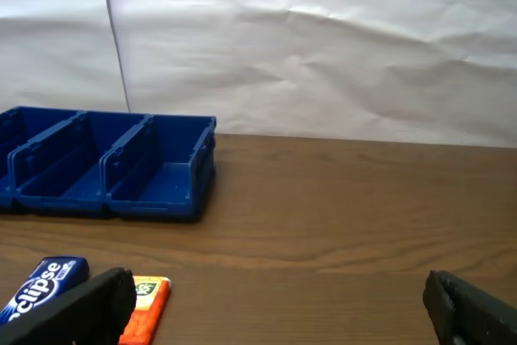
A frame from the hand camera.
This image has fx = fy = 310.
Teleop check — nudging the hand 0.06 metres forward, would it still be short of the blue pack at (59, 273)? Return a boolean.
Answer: true
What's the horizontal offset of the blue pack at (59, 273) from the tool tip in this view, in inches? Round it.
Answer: Something like 8 inches to the left.
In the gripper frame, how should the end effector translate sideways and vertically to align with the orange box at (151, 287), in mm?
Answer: You'd move 118 millimetres to the left and 143 millimetres down.
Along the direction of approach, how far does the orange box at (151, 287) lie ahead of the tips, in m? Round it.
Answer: 0.12 metres forward.
